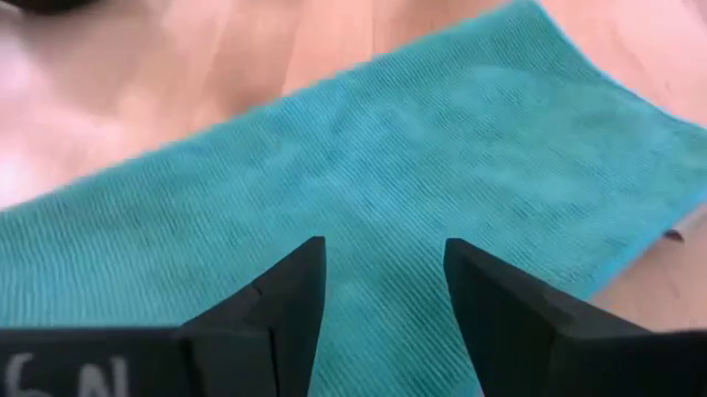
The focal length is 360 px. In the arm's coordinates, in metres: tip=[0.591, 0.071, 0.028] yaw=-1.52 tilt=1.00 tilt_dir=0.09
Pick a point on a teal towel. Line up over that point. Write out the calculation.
Teal towel: at (475, 141)
Spot straight below the gripper: (387, 287)
Error right in the picture ≈ 0.042 m
Error up in the picture ≈ 0.066 m
Picture right, in the arm's axes = (cos(yaw), sin(yaw)) = (cos(-1.52), sin(-1.52)) = (0.051, -0.999)
Picture up, in the arm's axes = (-sin(yaw), cos(yaw)) = (0.999, 0.051)
Move = error right × picture right + error up × picture up = 0.042 × (0.051, -0.999) + 0.066 × (0.999, 0.051) = (0.068, -0.039) m
New position = tip + move = (0.591, 0.071) + (0.068, -0.039) = (0.659, 0.032) m
Length of the move = √(0.068² + (-0.039)²) = 0.078 m
Lined up to begin with (within 0.02 m)? 0.078 ≥ 0.02, so no
